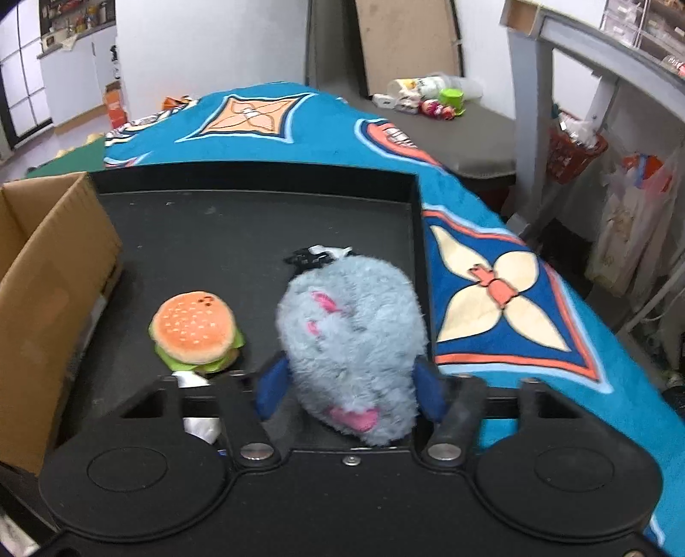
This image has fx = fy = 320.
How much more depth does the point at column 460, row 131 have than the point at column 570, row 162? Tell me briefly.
My estimate is 0.135 m.
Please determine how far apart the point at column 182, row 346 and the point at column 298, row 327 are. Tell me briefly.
About 0.073 m apart.
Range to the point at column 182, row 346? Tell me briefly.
Estimated at 0.148 m.
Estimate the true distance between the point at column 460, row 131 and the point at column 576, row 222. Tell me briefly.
Straight line: 0.339 m.
